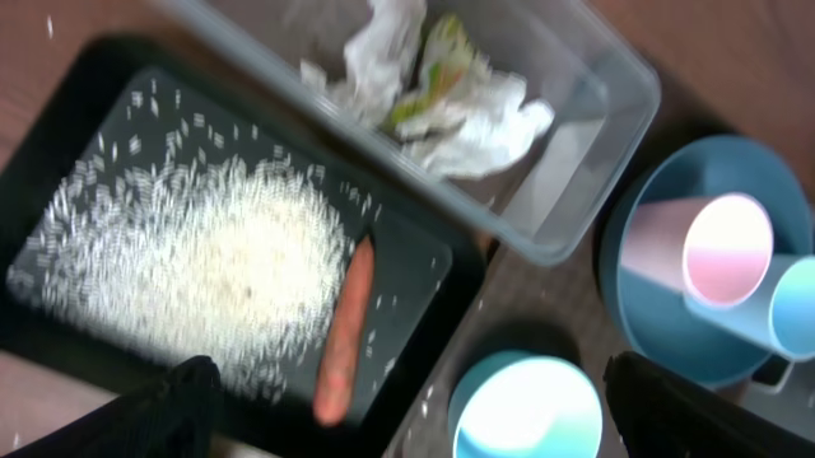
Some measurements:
Input: Would a small rightward shift of the gripper, as seen by the wrist camera, take it toward or away from the carrot?
Output: away from
Input: In the camera image, if the gripper moves a little to the right, is it moving toward or away from the carrot?
Output: away from
